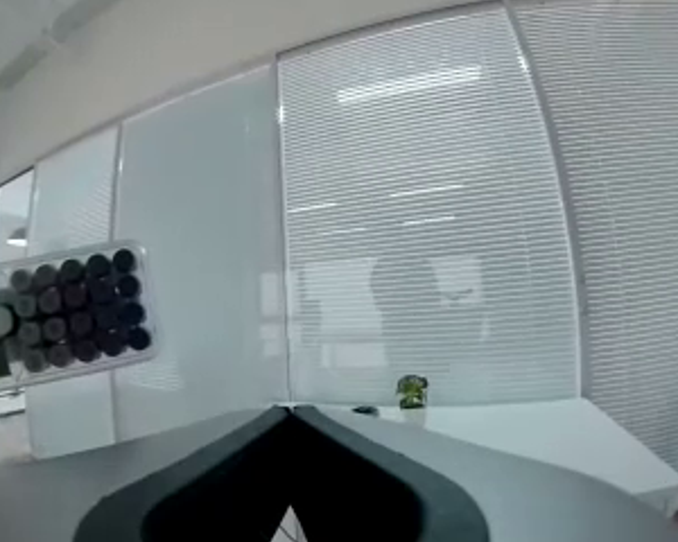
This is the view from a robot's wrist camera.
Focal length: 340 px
<question>Which lies at a shorter distance from the camera: pixel (154, 50) or pixel (491, 235)?</question>
<answer>pixel (491, 235)</answer>
<question>Depth reading at pixel (224, 188)?</question>
<answer>4.6 feet</answer>
<question>What's the range from the camera to pixel (414, 30)?</question>
<answer>3.9 feet</answer>
<question>what is distance of pixel (120, 75) to the camera</question>
<answer>5.4 feet</answer>
<question>From where this photo was taken, how far away is pixel (247, 342)?</question>
<answer>4.5 feet</answer>
